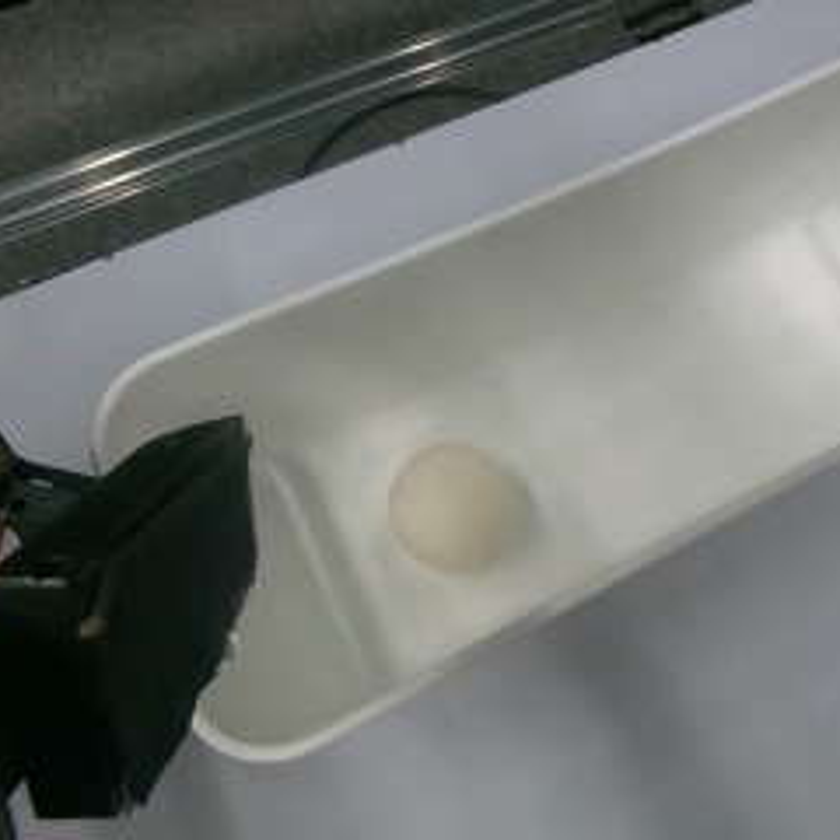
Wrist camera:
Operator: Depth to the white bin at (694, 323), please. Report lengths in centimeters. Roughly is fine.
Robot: 28 cm
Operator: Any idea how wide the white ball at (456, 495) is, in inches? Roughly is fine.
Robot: 2 in
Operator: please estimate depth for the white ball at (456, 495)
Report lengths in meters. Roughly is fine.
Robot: 0.24 m
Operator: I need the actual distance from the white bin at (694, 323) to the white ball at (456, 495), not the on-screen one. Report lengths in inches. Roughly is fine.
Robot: 5 in
